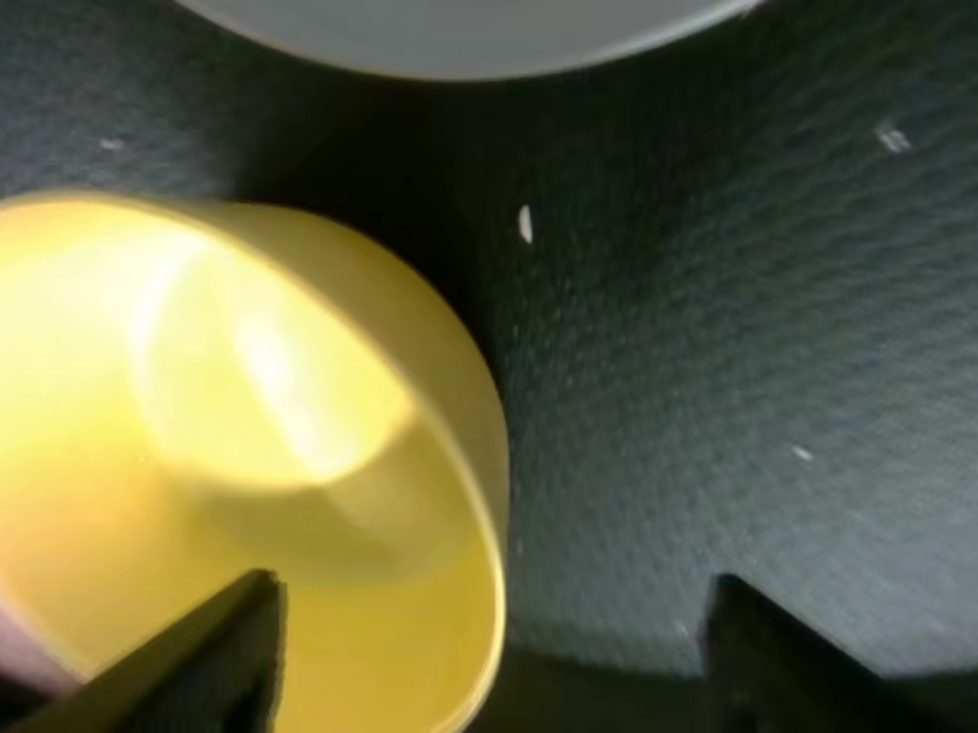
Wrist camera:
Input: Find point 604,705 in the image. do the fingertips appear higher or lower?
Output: Higher.
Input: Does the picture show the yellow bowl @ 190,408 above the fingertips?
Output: Yes.
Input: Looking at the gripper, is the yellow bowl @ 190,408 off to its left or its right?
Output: Left.
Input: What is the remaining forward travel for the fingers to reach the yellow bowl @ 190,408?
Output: 6.7 cm.
